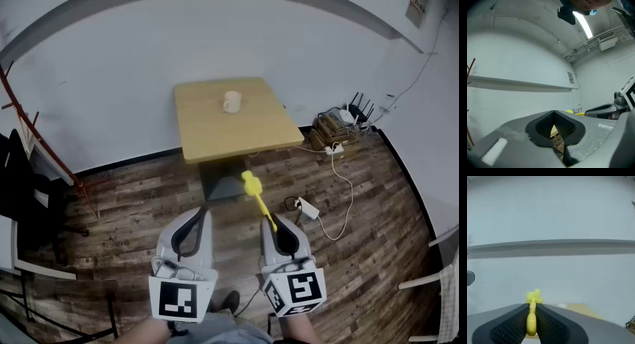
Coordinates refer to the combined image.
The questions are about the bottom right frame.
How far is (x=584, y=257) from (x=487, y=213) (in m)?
1.45

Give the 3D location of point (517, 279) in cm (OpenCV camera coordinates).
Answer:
(-40.0, 24.0, 104.7)

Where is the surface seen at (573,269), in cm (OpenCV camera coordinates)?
(27.8, 11.6, 110.7)

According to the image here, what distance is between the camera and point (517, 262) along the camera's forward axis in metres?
1.07

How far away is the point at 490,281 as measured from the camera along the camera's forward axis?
1.02 m

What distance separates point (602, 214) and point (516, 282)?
140.5 centimetres

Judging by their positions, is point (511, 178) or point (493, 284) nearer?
point (493, 284)

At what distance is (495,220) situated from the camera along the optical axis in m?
1.00

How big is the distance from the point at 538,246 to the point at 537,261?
0.19 metres

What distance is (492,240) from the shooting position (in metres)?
0.95

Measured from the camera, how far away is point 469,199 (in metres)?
1.05

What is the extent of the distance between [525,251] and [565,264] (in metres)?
0.52

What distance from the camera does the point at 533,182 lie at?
112.0cm

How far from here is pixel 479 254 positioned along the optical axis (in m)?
1.05

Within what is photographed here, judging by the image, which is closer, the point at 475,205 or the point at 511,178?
the point at 475,205

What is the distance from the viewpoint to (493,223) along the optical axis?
98.9 cm

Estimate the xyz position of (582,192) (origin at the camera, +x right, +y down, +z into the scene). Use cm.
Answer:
(48.0, -94.5, 112.3)

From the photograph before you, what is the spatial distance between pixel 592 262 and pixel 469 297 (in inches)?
70.34

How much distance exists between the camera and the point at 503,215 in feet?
3.33

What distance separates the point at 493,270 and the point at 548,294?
0.78 m
